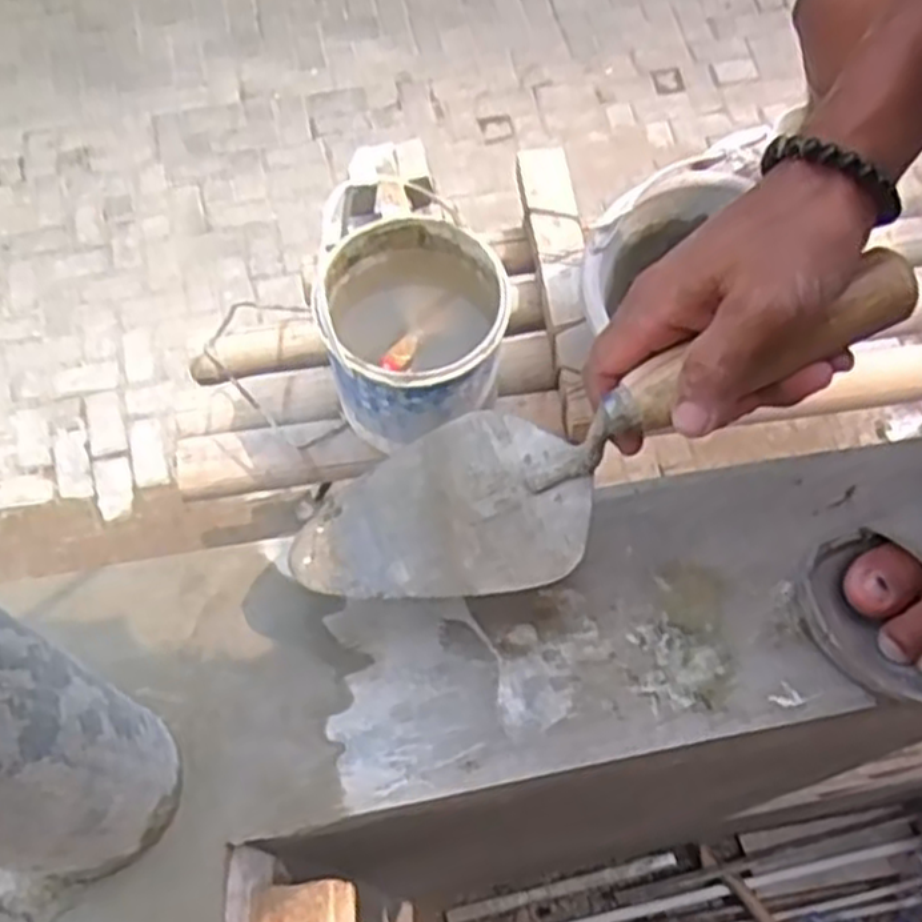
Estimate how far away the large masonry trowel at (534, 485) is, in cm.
40.9
